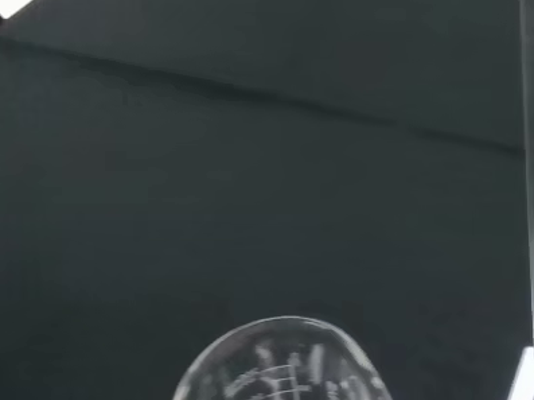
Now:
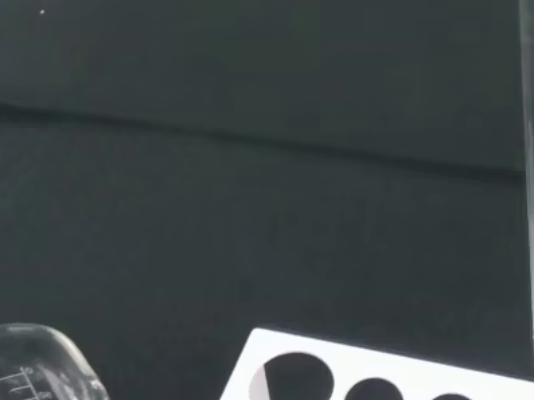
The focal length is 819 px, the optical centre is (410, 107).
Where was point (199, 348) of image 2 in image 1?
[427, 350]
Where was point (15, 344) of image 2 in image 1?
[291, 336]
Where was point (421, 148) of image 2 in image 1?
out of view
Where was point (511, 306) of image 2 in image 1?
out of view
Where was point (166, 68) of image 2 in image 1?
[369, 57]
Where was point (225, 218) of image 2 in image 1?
[440, 217]
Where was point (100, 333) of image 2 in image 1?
[327, 323]
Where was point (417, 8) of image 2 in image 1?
out of view
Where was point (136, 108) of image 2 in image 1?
[343, 96]
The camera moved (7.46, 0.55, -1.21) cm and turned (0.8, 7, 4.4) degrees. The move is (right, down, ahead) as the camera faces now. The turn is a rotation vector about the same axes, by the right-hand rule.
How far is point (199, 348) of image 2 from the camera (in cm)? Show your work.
In image 1: (427, 350)
Lens distortion: small
Without the rotation = (427, 350) rotated by (-0.8, -7, -4.4) degrees = (346, 365)
Shift in x = 346 - 199 = 147 px
Pixels from centre = 346 - 410 = -64 px
Depth = (focal length * move right - pixels from centre * move ahead) / shift = (819 * 7.46 - (-64) * (-1.21)) / 147 = (6109.74 - 77.44) / 147 = 6032.3 / 147 = 41.0 cm
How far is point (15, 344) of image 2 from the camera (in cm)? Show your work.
In image 1: (291, 336)
Lens distortion: too large to triangulate
Depth by eye: about 31.6 cm
